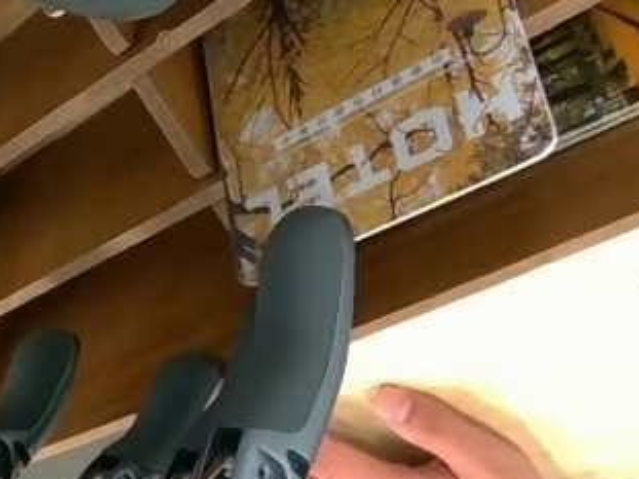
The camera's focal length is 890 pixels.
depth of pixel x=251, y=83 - 16.3 centimeters
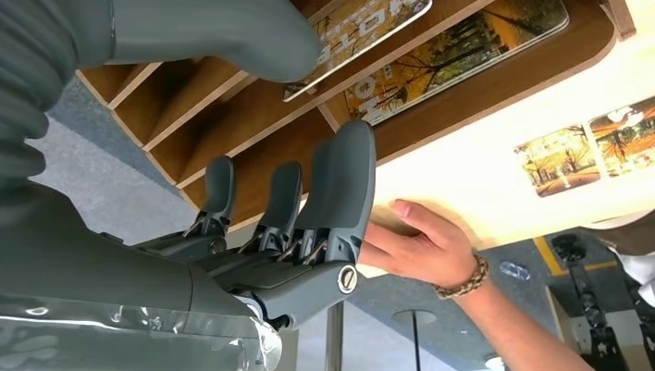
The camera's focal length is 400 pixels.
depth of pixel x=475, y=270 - 45.3 centimeters
